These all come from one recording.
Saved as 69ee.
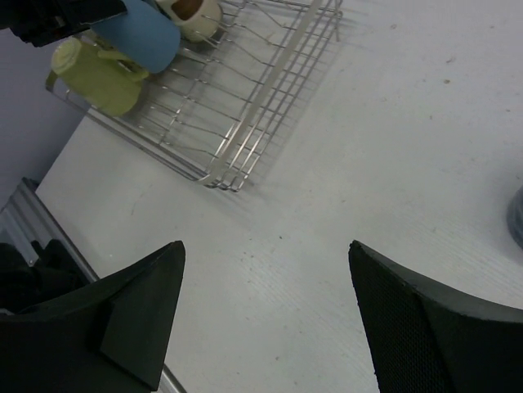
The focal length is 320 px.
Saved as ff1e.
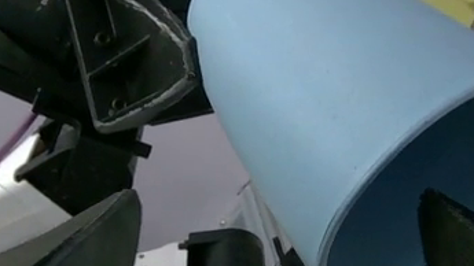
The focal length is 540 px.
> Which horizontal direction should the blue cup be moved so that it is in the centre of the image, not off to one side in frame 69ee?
Right.
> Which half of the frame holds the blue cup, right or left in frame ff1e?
Right.
